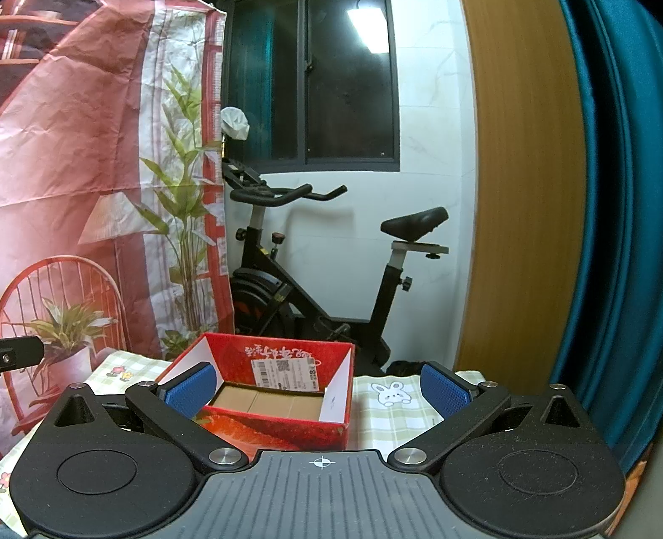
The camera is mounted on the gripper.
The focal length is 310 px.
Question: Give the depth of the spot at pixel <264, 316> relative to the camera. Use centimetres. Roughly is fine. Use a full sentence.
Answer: Measured from the camera, the spot at pixel <264, 316> is 132 centimetres away.

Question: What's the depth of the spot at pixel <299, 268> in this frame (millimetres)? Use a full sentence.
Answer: Along the camera's viewing axis, the spot at pixel <299, 268> is 1572 millimetres out.

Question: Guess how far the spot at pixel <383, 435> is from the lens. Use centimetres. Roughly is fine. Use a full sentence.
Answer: The distance between the lens and the spot at pixel <383, 435> is 50 centimetres.

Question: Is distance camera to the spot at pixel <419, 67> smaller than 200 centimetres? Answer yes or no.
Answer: Yes.

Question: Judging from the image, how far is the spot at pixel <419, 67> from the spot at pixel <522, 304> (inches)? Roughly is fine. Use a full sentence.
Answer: Going straight from the spot at pixel <419, 67> to the spot at pixel <522, 304> covers 44 inches.

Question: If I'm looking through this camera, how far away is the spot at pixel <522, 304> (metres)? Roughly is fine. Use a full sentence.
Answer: From where the picture was taken, the spot at pixel <522, 304> is about 0.70 metres away.

